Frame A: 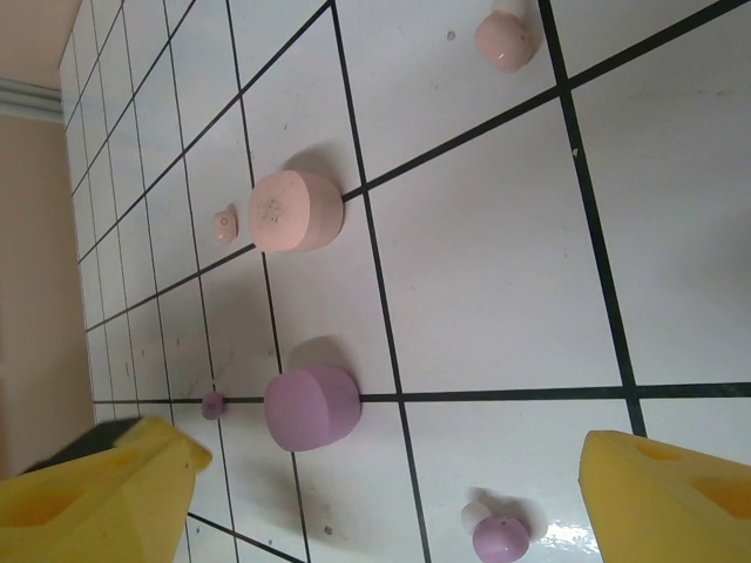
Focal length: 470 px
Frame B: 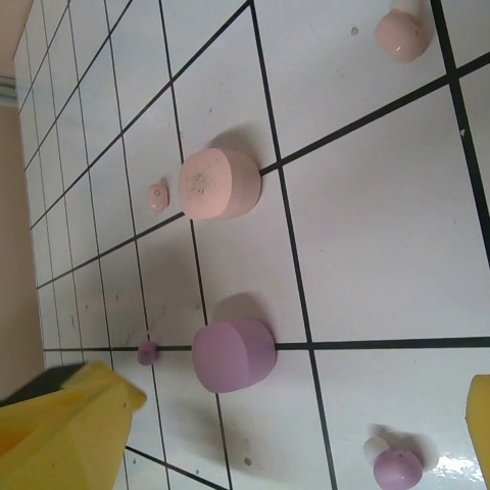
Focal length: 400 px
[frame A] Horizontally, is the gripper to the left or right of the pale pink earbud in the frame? left
